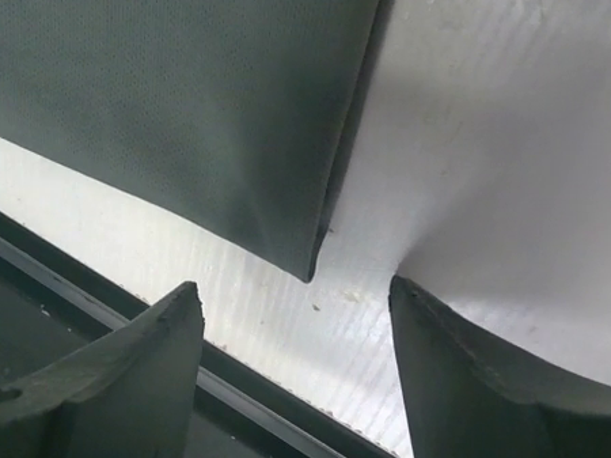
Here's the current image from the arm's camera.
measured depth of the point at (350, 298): 6.6in
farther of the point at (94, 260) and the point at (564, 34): The point at (94, 260)
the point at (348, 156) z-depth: 5.7in
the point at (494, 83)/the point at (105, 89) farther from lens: The point at (105, 89)
